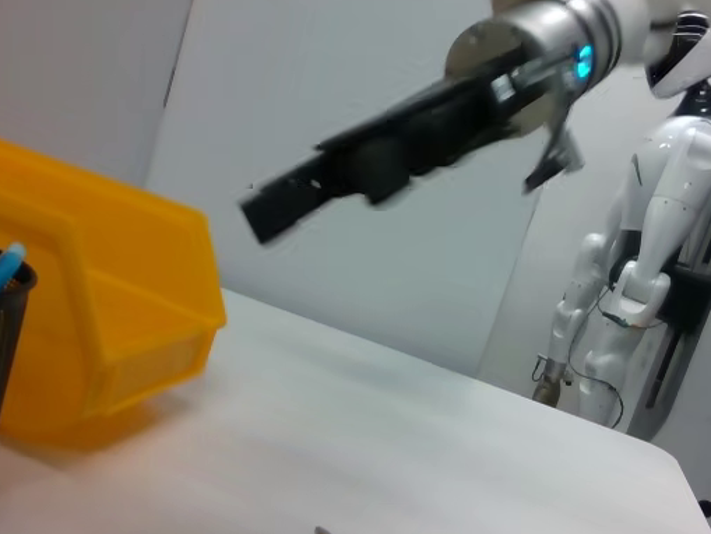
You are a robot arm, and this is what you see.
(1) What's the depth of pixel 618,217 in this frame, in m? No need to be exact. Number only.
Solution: 2.10
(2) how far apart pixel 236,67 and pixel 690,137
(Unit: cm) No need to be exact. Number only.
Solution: 123
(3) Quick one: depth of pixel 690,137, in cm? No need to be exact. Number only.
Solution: 180
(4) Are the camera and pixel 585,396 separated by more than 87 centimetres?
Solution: yes
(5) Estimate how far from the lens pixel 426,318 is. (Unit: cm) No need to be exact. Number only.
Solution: 89
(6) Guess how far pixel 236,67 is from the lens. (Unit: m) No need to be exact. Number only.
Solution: 0.89
